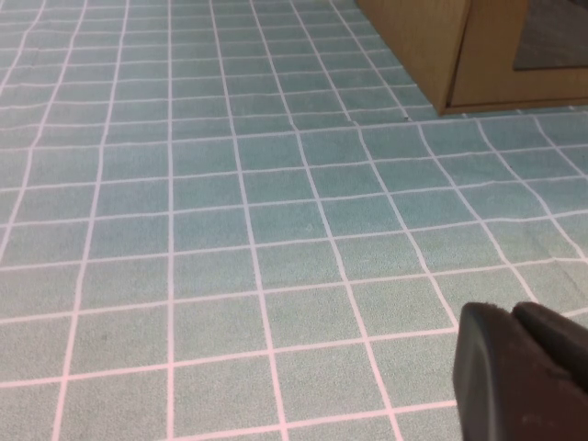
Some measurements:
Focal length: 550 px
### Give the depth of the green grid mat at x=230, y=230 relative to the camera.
It's 34.2 centimetres away.

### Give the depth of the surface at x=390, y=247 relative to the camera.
It's 33.4 centimetres away.

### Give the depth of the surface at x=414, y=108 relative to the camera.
It's 46.6 centimetres away.

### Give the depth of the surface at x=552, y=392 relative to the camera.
It's 8.1 centimetres away.

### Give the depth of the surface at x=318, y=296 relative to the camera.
It's 30.2 centimetres away.

